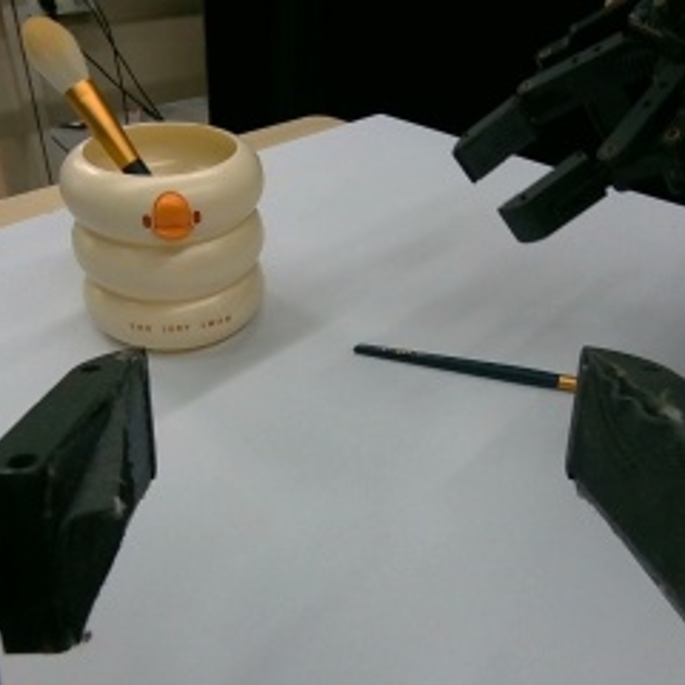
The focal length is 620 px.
**the cup seen at column 169, row 224 how wide**
around 9.8 cm

**The brush seen at column 49, row 47 — depth?**
around 30.4 cm

**Report the point-to-point distance between the cup seen at column 169, row 224 and the brush seen at column 49, row 47.**
around 11.4 cm

